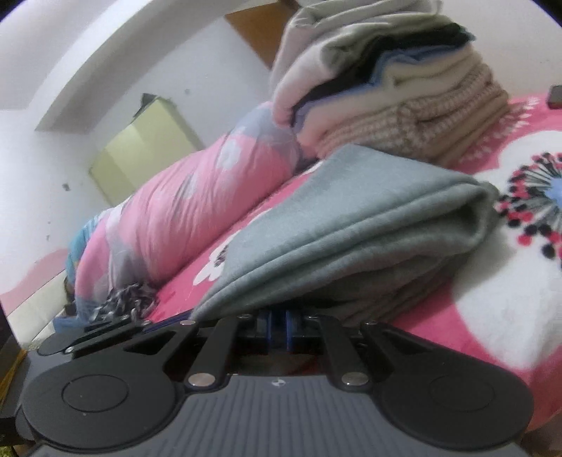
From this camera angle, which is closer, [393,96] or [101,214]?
[393,96]

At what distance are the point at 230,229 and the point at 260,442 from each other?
2.475 feet

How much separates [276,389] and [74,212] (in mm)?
2427

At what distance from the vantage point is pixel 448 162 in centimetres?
24.7

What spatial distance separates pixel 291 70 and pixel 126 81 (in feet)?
9.68

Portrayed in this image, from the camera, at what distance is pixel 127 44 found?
1720mm

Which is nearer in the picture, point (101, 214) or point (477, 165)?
point (477, 165)

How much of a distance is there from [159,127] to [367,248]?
2.46 meters

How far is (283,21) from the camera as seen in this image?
1.87 metres

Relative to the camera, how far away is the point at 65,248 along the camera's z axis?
4.709ft

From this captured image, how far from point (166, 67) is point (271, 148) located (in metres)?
2.36

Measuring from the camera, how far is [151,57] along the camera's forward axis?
6.685 ft

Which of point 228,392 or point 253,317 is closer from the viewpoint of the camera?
point 228,392

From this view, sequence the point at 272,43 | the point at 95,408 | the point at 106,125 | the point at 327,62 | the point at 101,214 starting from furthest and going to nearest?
the point at 106,125 > the point at 272,43 > the point at 101,214 > the point at 327,62 > the point at 95,408

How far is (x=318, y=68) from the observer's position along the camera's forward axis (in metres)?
0.21

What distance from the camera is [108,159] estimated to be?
6.755 feet

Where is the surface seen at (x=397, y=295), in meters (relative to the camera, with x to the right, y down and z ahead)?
(0.062, 0.027, 0.125)

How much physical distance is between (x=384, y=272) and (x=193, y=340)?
89 mm

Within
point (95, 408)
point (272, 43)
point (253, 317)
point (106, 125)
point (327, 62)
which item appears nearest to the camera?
point (95, 408)

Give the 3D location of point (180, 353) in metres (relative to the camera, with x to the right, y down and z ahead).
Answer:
(-0.031, 0.034, 0.073)

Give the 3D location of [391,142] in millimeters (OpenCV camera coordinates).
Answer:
(120, -108, 249)

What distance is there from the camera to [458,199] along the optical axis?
0.324 ft

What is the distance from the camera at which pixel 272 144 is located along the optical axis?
775mm
